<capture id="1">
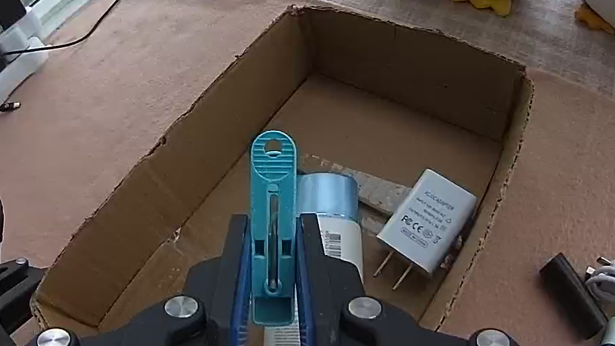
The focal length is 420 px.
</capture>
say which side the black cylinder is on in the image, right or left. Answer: Right
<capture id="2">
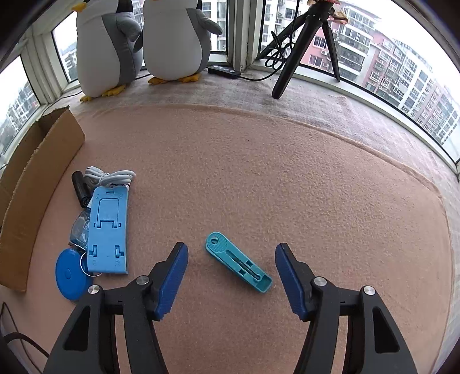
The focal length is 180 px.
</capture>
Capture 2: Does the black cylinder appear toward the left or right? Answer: Left
